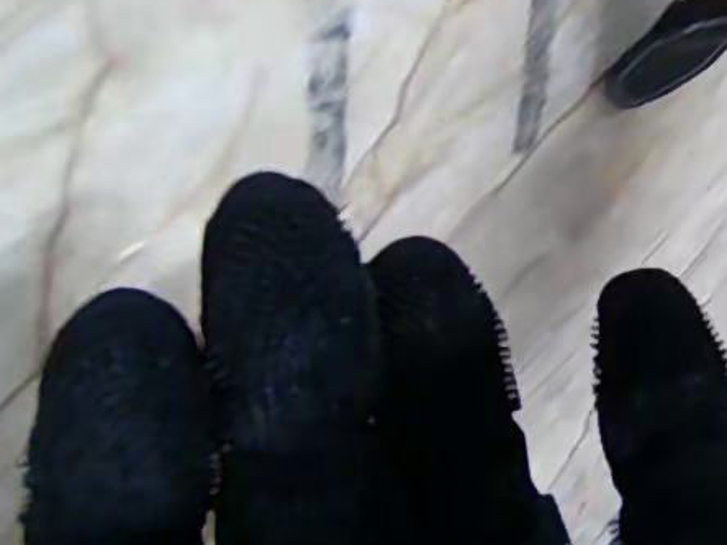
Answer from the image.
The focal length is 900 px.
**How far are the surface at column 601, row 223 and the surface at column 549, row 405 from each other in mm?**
73 millimetres

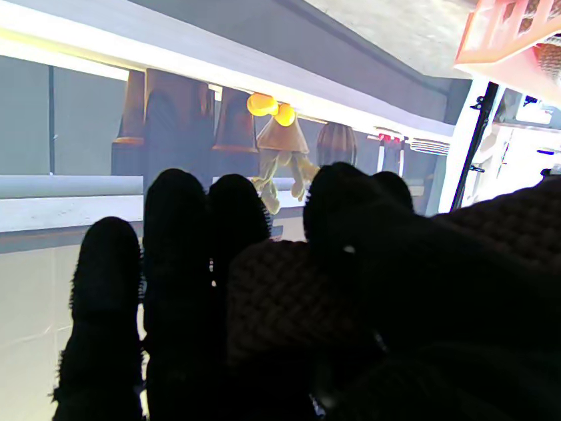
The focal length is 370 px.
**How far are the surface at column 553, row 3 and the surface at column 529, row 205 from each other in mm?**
357 millimetres

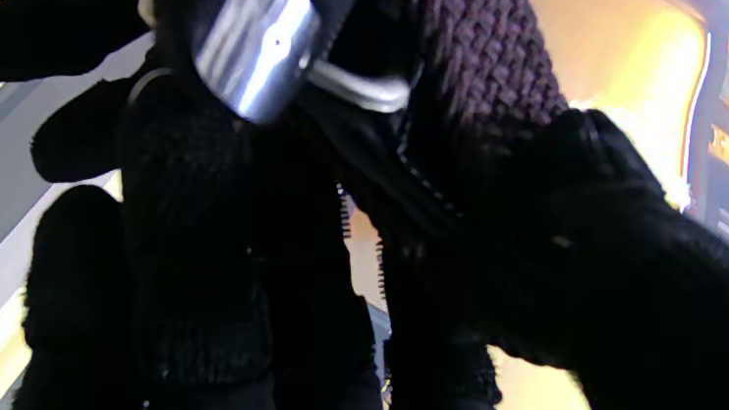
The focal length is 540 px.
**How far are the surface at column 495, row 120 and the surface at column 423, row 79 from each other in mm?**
13 millimetres

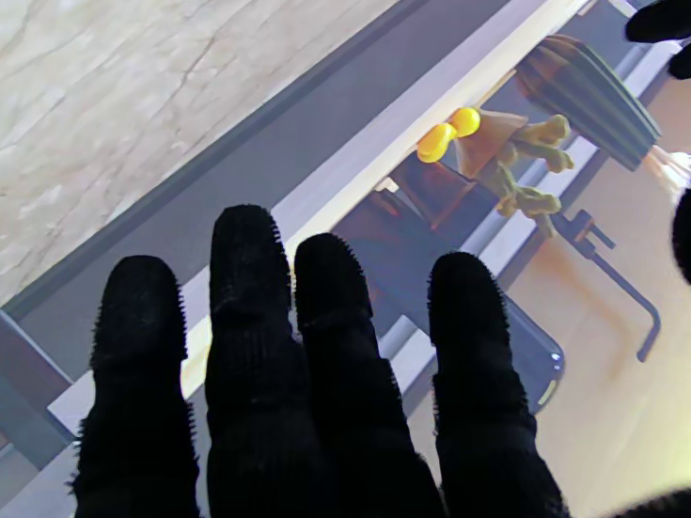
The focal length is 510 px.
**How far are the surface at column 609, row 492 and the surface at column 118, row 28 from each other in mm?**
520 millimetres

